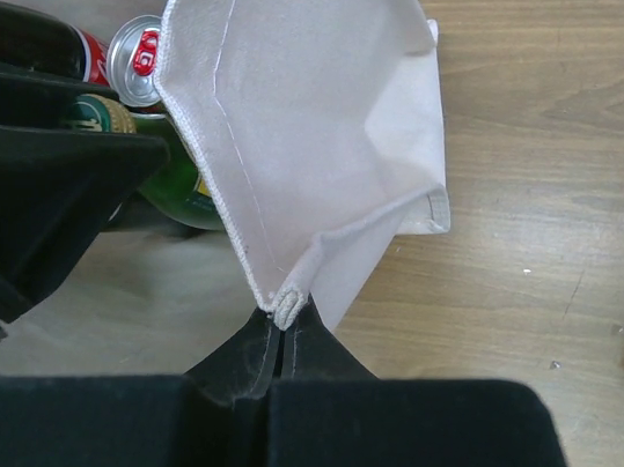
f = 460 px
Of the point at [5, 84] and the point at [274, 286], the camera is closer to the point at [274, 286].
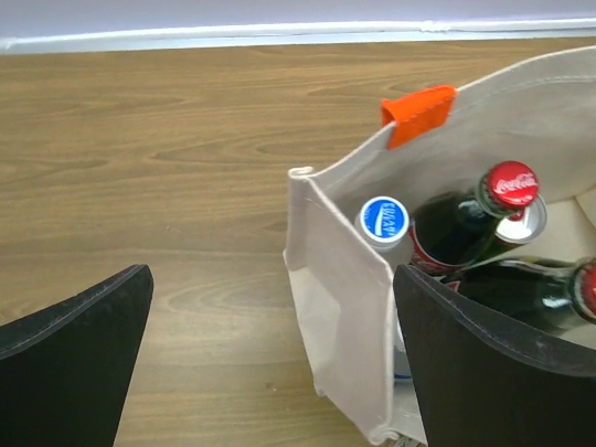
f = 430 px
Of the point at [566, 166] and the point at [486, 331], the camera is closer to the point at [486, 331].
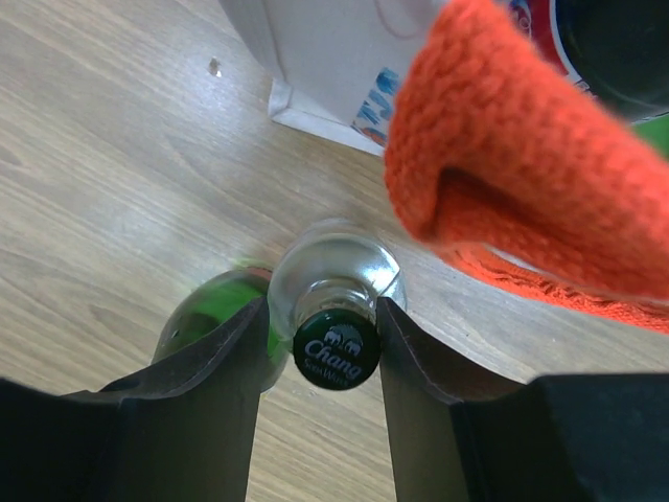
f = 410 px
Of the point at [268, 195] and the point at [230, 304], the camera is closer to the point at [230, 304].
